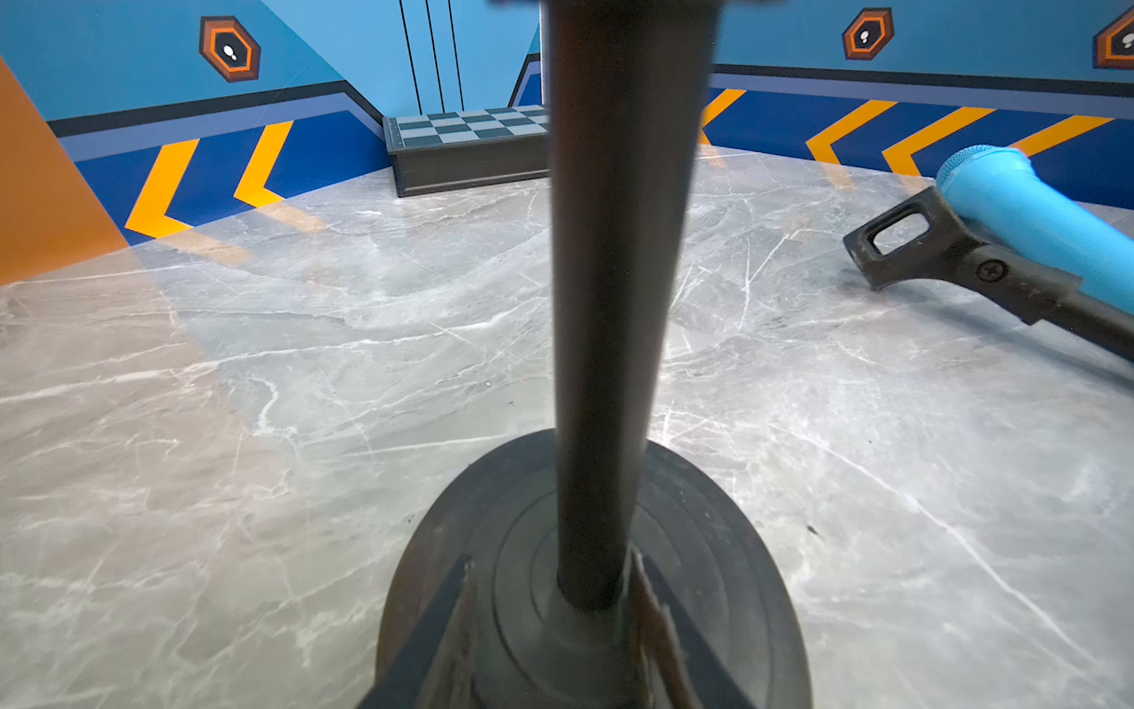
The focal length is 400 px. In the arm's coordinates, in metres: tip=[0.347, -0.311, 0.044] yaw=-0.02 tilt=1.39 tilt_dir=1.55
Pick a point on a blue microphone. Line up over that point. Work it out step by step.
Blue microphone: at (990, 185)
Where the gripper would land: (555, 572)
Error right in the image ≈ 0.319 m
Error up in the image ≈ 0.250 m
Image right, in the arm's axes = (cos(yaw), sin(yaw)) = (cos(-0.02), sin(-0.02)) = (1.000, -0.020)
Image up, in the arm's axes = (-sin(yaw), cos(yaw)) = (0.020, 1.000)
Move = error right × image right + error up × image up = 0.319 × (1.000, -0.020) + 0.250 × (0.020, 1.000) = (0.324, 0.244) m
Target = tip + move = (0.347, -0.311) + (0.324, 0.244) = (0.671, -0.067) m
Length of the move = √(0.324² + 0.244²) = 0.406 m
Lined up to begin with (within 0.02 m)? 0.406 ≥ 0.02, so no
